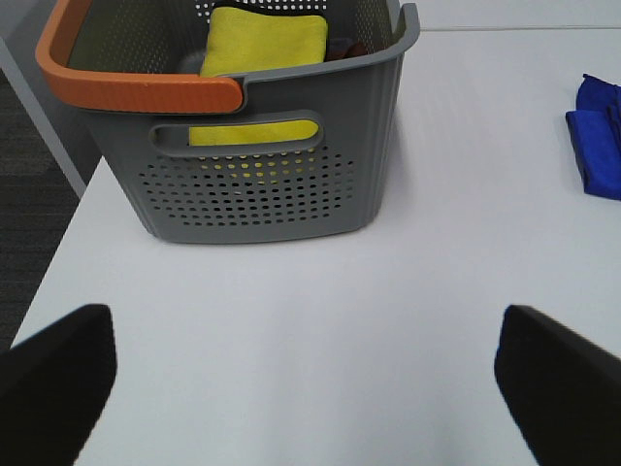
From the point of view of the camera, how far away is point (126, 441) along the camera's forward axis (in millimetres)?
339

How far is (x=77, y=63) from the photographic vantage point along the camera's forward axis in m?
0.352

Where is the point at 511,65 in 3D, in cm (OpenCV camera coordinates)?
(24.1, -17.3, 57.3)

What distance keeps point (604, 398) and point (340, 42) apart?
524 mm

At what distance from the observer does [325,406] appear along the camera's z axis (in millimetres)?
341

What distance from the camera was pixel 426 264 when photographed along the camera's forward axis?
1.334 ft

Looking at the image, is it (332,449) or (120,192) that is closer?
(332,449)

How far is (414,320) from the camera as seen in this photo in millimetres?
375

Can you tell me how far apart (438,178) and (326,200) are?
13.9 centimetres

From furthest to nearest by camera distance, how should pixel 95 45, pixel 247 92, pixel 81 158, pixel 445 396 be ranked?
1. pixel 81 158
2. pixel 95 45
3. pixel 445 396
4. pixel 247 92

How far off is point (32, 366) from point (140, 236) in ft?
1.255

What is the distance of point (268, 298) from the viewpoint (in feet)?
1.314

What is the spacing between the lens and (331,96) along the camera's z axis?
0.991ft

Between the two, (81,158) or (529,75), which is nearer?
(529,75)

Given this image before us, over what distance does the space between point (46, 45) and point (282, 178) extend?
183 millimetres

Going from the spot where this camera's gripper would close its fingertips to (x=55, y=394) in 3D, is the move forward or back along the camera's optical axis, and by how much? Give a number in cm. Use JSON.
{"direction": "back", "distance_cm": 2.7}

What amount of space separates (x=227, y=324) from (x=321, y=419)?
0.106 metres

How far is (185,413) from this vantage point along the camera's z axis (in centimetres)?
34.7

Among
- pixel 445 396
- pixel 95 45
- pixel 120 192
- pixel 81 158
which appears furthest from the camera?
pixel 81 158

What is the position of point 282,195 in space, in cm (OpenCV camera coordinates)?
(-2.1, -1.3, 38.0)

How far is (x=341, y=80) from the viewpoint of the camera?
291mm

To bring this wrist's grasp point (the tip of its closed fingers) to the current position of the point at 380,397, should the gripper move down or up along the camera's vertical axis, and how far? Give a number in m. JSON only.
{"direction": "down", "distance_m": 0.100}

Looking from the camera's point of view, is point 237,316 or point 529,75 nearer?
point 237,316

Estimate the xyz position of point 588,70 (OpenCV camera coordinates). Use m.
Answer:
(0.321, -0.162, 0.556)

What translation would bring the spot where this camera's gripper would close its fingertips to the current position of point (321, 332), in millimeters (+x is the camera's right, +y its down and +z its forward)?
(10, 63, 256)

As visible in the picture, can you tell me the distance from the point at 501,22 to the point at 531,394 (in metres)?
0.632

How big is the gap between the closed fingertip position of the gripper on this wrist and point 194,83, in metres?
0.211
